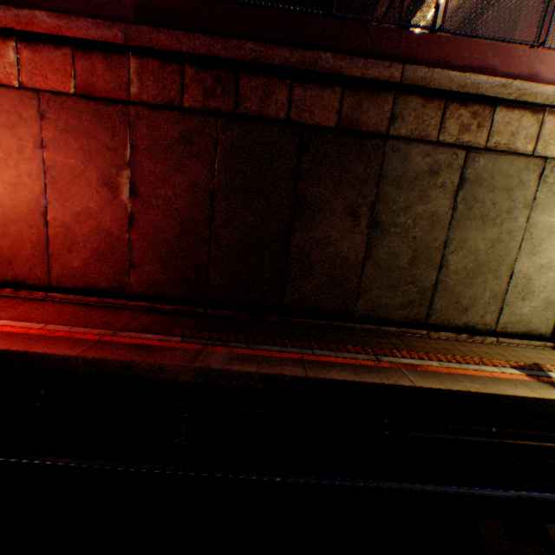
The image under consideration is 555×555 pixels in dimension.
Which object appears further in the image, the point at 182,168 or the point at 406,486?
the point at 182,168

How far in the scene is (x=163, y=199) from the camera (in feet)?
22.4

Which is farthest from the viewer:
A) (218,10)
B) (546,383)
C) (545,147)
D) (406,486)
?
(545,147)

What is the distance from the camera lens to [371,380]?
16.7 feet

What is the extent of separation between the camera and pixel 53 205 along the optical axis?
6.81 metres

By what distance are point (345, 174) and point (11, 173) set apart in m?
8.03

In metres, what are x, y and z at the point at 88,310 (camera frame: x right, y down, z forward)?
(-4.58, 0.81, 6.74)

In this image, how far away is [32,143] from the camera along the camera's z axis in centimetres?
651

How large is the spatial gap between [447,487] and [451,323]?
15.4 feet

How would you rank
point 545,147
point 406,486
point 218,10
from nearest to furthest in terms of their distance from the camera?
point 406,486 < point 218,10 < point 545,147

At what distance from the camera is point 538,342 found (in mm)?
7723

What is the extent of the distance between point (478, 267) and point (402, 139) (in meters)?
3.90

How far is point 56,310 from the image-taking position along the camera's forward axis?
6.53 meters

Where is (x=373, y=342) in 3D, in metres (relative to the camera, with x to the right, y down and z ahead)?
(2.32, 1.58, 6.71)

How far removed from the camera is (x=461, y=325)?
771 cm

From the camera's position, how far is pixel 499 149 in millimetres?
6727

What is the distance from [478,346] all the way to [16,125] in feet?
41.1

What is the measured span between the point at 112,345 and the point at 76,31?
21.7 ft

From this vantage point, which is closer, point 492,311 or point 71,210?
point 71,210

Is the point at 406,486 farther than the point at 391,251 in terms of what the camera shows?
No

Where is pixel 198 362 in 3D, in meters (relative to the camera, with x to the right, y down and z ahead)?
(-1.43, 1.53, 5.01)

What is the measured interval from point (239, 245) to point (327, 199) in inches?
98.0

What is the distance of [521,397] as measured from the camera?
5.17 meters
